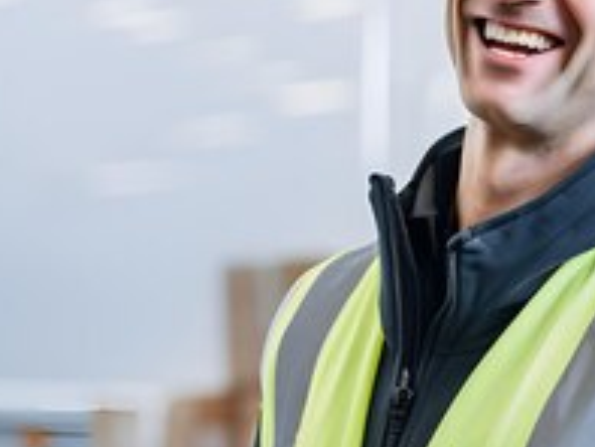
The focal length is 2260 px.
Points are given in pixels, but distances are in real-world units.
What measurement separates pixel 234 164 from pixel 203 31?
0.42 metres

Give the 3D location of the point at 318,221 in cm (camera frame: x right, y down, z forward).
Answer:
(6, 0, 636)

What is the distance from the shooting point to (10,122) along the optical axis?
24.9 feet

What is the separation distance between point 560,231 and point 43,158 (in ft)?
18.8

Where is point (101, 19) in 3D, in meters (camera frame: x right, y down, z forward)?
(-0.62, -0.65, 7.17)

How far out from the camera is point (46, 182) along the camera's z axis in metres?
7.42

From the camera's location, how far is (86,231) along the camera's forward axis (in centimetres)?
727

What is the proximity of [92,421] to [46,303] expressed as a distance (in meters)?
0.46

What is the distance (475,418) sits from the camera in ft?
5.75

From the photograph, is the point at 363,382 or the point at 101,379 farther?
the point at 101,379

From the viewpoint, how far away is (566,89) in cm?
184

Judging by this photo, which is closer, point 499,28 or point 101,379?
point 499,28

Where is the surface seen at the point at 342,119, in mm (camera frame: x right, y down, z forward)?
(124, -285, 6183)

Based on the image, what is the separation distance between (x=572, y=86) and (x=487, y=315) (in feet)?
0.66

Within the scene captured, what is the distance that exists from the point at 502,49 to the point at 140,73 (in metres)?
5.20

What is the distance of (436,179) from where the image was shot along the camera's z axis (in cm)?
198

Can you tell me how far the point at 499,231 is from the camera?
181 cm

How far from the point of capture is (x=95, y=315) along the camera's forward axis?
721 centimetres

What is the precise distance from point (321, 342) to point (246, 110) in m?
4.55

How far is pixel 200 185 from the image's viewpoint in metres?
6.76
